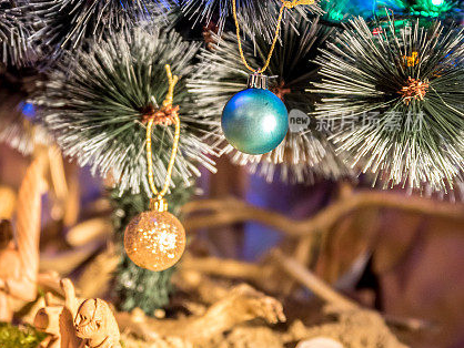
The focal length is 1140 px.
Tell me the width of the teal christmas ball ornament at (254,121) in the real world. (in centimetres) Probably around 3.8 centimetres.
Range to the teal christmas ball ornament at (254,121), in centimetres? 64.7 centimetres from the camera.
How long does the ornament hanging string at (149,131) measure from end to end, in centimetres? Around 8.6 centimetres long.
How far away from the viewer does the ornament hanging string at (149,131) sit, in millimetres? That's 721 millimetres.
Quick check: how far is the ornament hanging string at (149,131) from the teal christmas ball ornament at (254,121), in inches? I'd say 3.8 inches.
